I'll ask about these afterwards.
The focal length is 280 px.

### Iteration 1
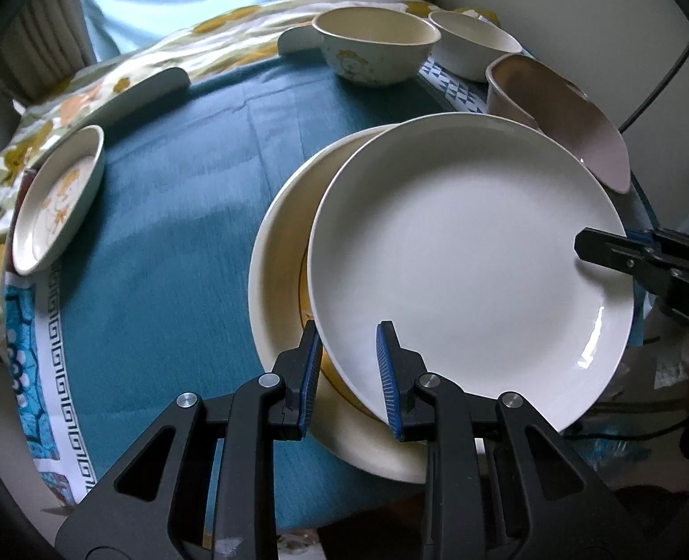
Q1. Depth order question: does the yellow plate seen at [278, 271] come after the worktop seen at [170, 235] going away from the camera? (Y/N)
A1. N

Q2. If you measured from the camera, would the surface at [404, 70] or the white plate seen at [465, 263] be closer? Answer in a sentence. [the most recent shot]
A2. The white plate seen at [465, 263] is closest.


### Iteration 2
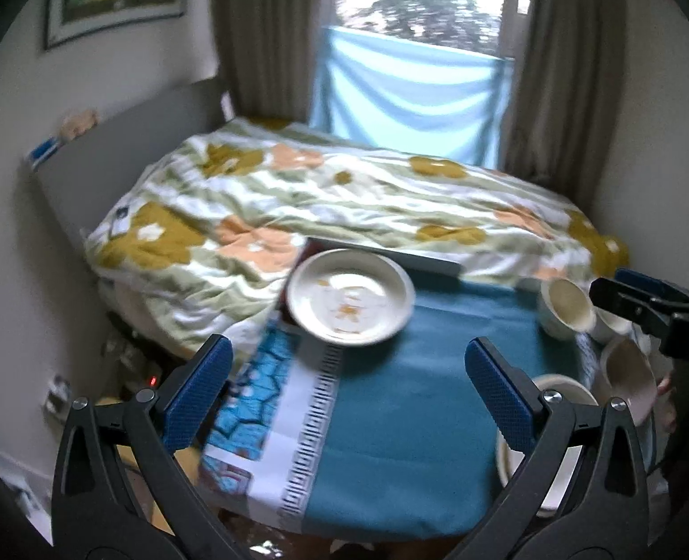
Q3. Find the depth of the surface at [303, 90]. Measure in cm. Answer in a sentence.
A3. The depth is 115.1 cm.


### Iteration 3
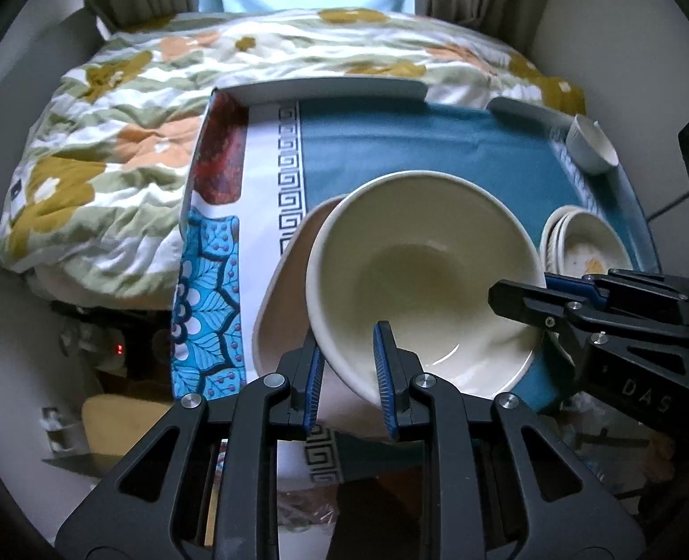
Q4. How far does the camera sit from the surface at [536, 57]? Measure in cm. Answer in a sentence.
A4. The depth is 77.7 cm.

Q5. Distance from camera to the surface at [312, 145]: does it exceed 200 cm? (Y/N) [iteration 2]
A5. N

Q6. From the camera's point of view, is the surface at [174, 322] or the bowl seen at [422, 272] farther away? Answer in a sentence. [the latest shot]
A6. The farther one is the surface at [174, 322].


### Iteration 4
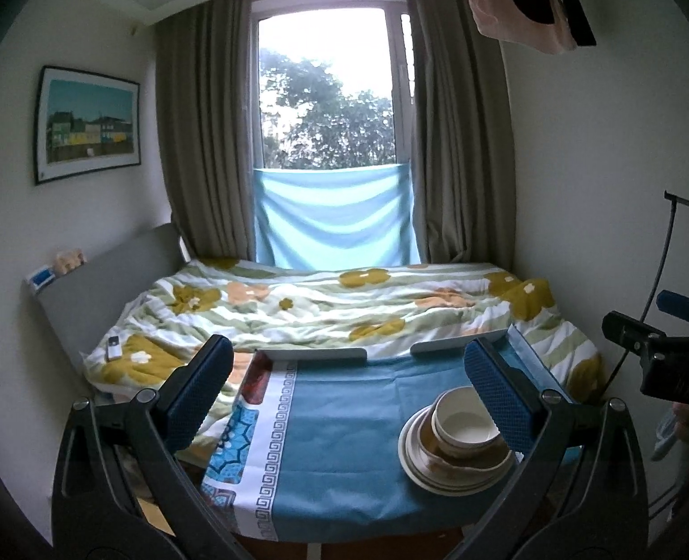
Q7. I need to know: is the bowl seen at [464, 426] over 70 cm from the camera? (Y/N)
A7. N

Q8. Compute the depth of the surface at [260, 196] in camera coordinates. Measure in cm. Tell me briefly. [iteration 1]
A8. Roughly 17.2 cm.

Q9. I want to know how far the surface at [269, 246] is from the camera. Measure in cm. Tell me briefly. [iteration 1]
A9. Depth: 12.4 cm.

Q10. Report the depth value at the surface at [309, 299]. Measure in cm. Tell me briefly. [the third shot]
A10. About 10.5 cm from the camera.

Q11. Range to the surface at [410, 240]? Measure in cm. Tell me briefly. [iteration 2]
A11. About 78.4 cm from the camera.

